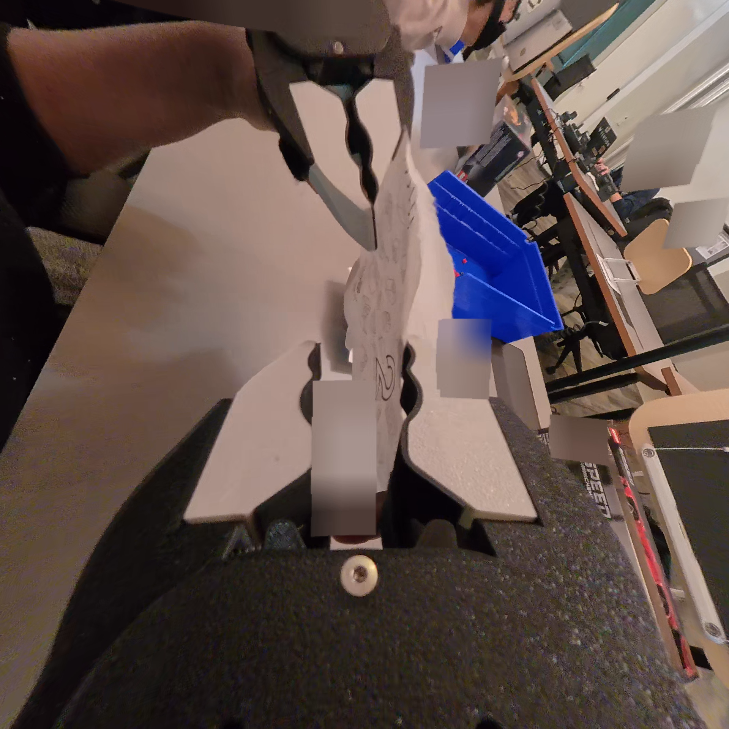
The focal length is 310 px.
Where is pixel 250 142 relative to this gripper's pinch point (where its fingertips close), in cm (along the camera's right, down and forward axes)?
(-15.0, -28.2, 25.9)

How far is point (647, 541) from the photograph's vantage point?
0.351m

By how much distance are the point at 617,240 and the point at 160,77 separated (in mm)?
3066

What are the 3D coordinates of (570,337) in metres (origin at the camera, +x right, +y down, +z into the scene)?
(1.624, -0.211, 2.416)

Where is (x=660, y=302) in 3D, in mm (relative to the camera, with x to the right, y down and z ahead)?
(2198, -463, 2269)

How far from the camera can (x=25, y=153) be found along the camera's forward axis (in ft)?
0.760

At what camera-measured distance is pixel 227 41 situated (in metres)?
0.204

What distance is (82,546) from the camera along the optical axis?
195 millimetres

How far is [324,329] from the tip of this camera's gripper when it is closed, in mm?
231

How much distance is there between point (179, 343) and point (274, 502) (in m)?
0.254

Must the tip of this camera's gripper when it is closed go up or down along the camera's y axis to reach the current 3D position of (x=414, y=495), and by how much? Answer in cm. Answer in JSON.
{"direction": "down", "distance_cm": 4.1}

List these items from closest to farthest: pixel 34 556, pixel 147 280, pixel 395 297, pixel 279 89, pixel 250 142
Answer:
pixel 395 297 < pixel 279 89 < pixel 34 556 < pixel 147 280 < pixel 250 142

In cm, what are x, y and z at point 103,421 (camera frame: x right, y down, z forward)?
(-18.9, 4.1, 22.2)

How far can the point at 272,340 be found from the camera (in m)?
0.322

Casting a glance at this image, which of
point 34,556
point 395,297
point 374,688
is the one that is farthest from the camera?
point 34,556

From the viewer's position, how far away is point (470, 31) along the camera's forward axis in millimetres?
695

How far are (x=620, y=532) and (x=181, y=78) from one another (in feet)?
1.961

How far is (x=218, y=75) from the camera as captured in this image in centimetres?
21.9

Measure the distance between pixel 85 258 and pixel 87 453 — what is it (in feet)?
3.016

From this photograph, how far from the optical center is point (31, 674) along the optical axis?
0.168 metres

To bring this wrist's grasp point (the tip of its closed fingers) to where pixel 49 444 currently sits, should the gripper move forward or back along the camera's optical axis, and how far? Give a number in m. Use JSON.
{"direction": "forward", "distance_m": 0.058}

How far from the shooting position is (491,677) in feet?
0.130

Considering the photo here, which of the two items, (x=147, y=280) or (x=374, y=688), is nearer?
(x=374, y=688)

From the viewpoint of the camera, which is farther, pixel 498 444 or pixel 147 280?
pixel 147 280

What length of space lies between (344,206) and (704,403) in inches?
21.44

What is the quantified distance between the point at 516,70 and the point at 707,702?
3821mm

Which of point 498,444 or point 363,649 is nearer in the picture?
point 363,649
